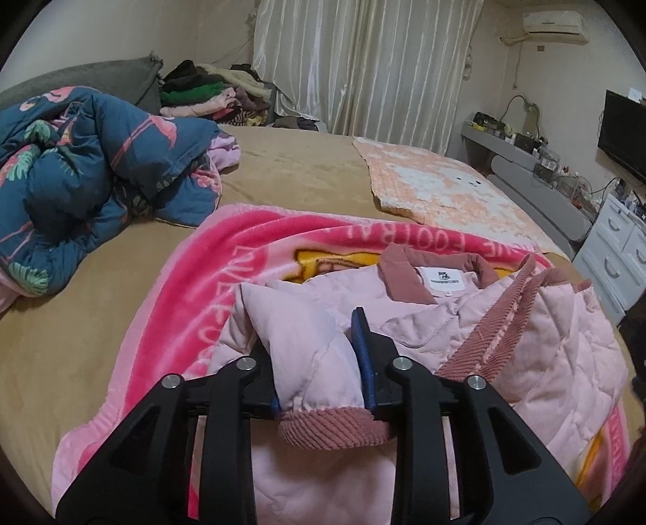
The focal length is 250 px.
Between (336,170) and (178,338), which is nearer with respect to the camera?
(178,338)

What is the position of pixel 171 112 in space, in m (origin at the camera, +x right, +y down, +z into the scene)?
(-1.021, -0.977, 1.235)

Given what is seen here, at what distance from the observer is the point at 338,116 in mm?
2033

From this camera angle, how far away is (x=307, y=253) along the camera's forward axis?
403mm

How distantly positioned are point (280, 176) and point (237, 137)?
580mm

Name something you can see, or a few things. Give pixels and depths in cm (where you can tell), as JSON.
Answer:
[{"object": "pink blanket", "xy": [194, 291], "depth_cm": 31.9}, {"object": "curtain", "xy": [363, 65], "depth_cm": 172.9}, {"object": "pink jacket", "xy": [545, 364]}, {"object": "dresser", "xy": [618, 250]}, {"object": "bed", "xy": [121, 283], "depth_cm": 31.8}, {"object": "blue quilt", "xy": [81, 170]}]

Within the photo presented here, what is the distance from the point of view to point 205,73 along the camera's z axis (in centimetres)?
135.7

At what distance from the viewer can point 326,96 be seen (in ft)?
6.40

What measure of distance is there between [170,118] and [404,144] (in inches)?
90.69

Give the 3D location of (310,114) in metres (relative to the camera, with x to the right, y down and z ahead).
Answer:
(-0.118, -1.373, 2.102)

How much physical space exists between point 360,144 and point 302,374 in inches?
49.48

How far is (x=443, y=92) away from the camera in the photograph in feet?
6.03

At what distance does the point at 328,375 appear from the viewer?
0.07 meters

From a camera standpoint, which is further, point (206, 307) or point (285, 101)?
point (285, 101)

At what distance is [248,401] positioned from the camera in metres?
0.07

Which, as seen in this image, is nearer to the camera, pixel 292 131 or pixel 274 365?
pixel 274 365

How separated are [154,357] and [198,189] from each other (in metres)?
0.40

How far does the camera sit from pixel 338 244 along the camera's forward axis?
42.1 centimetres
